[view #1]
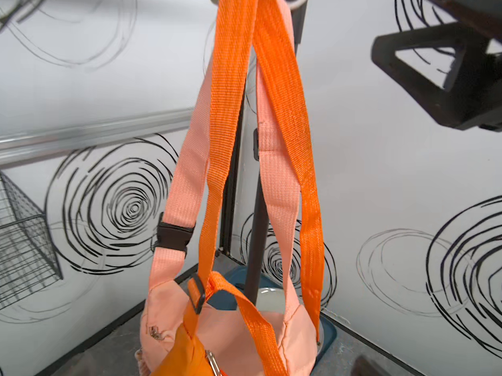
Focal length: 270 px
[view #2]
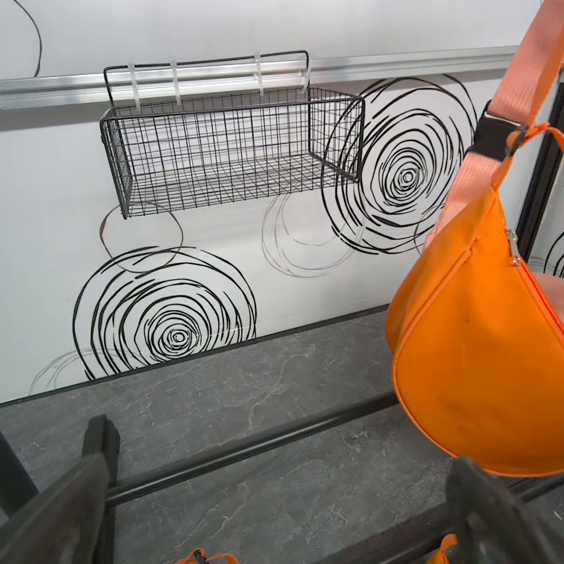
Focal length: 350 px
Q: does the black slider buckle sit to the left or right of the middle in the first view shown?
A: left
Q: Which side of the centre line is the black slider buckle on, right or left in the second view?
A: right
